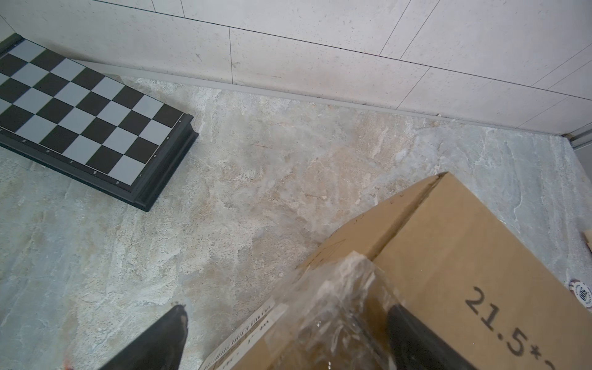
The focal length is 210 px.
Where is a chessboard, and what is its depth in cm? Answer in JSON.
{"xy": [79, 122], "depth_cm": 24.5}
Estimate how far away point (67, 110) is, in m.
0.248
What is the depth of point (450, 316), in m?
0.094
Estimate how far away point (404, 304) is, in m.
0.092
